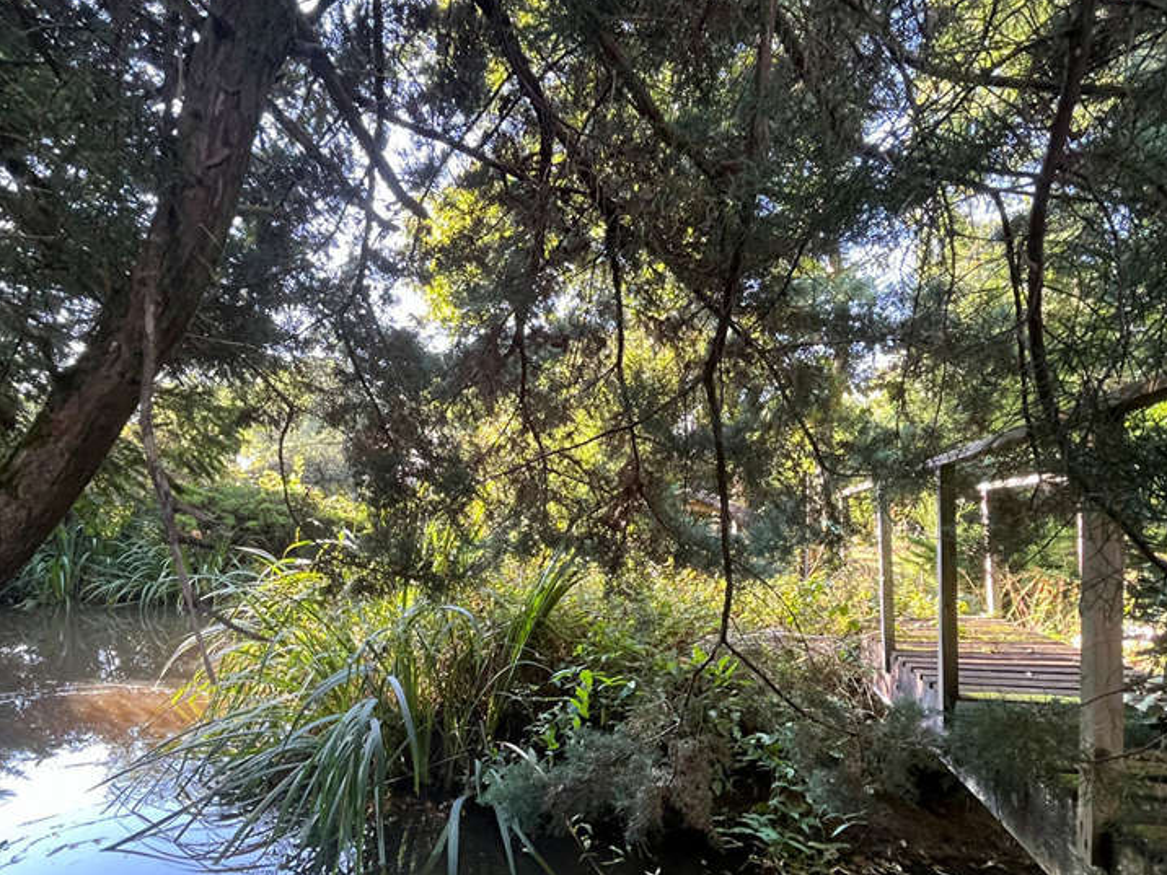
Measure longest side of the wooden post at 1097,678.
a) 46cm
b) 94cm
b
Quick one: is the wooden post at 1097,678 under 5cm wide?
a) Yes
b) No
b
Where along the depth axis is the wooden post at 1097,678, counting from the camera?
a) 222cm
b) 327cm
a
